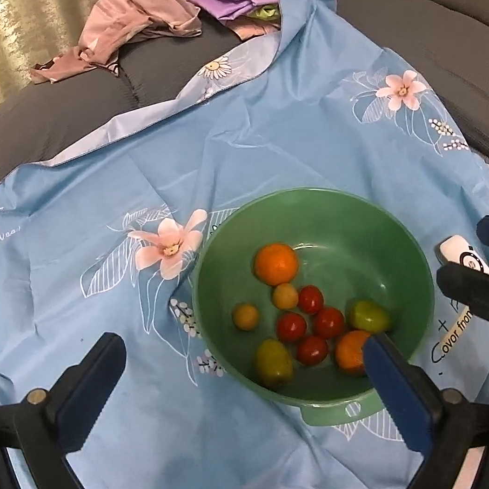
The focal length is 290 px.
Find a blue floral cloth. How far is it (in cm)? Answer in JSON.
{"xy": [85, 245], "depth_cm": 36.5}
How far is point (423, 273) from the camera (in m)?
0.22
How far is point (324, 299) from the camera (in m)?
0.29
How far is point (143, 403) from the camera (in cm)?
24.7
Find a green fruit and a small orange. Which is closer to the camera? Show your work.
Green fruit: pixel (274, 365), depth ≈ 23.1 cm
Small orange: pixel (276, 262), depth ≈ 28.4 cm
Depths: 23.1 < 28.4
Answer: green fruit
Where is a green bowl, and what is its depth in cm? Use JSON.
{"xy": [354, 251], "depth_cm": 30.3}
